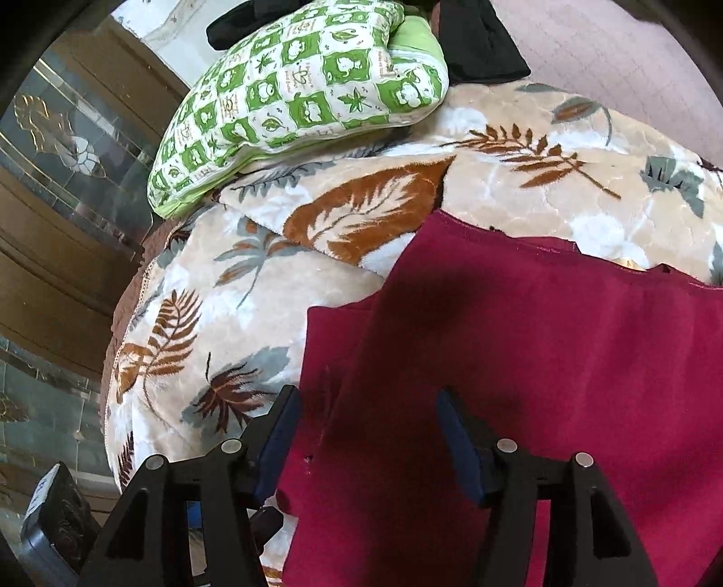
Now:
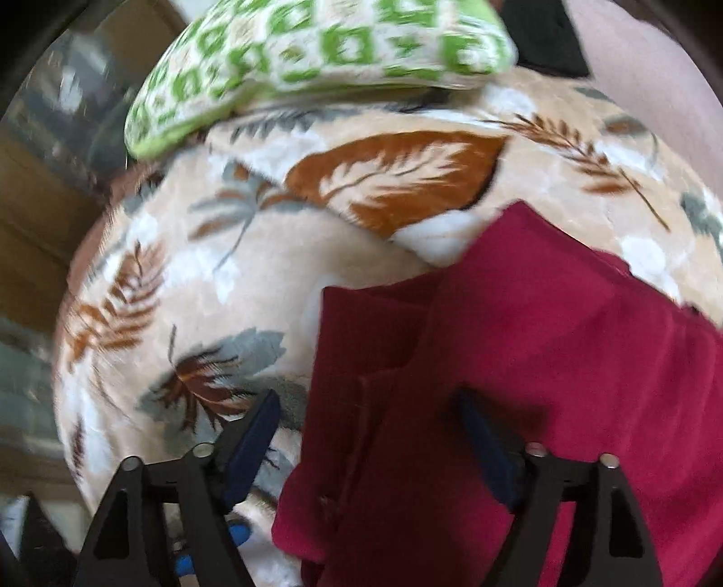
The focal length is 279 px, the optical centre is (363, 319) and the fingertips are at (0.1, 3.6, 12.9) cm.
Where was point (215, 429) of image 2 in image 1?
[241, 426]
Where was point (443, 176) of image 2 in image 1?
[400, 206]
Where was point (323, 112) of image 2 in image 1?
[307, 167]
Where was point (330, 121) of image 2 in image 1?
[312, 175]
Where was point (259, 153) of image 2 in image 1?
[261, 209]
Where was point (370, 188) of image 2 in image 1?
[342, 228]
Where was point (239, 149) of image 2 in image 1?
[246, 207]
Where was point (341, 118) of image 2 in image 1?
[320, 171]
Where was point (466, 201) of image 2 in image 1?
[419, 223]
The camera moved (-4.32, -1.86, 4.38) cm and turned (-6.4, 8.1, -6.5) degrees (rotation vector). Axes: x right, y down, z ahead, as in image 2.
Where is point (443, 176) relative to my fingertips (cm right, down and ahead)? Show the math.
Same point in image 1: (400, 206)
Lens distortion: too large to triangulate
Estimated depth ≈ 16.8 cm
Right of the camera ≈ 5.5 cm
Down from the camera ≈ -9.8 cm
Offset = (right, down, depth) − fingertips = (5.5, -9.8, 16.8) − (0.1, 3.6, 12.9) = (5.4, -13.4, 3.9) cm
Between the fingers? no
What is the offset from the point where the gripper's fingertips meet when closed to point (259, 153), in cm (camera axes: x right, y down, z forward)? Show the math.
Same point in image 1: (261, 209)
Lens distortion: too large to triangulate
Estimated depth ≈ 21.7 cm
Right of the camera ≈ -9.9 cm
Down from the camera ≈ -15.8 cm
Offset = (right, down, depth) − fingertips = (-9.9, -15.8, 21.7) − (0.1, 3.6, 12.9) = (-10.0, -19.4, 8.8) cm
Between the fingers? no
